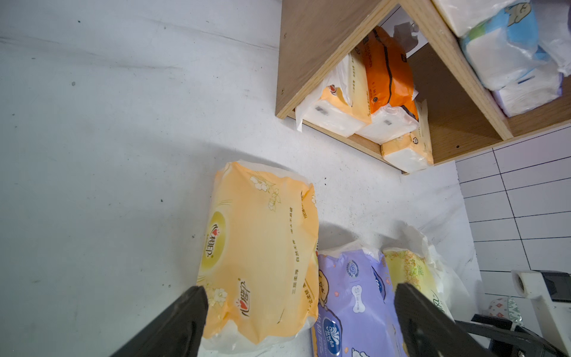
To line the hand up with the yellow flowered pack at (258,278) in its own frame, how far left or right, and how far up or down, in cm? 2.4 cm to the left and 3.6 cm down
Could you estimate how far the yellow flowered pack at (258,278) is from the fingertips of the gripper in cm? 5.6 cm
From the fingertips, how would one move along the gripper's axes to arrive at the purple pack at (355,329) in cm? 5.7 cm to the right, 10.9 cm down and 4.3 cm forward
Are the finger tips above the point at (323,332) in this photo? yes
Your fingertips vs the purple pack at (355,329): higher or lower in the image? higher
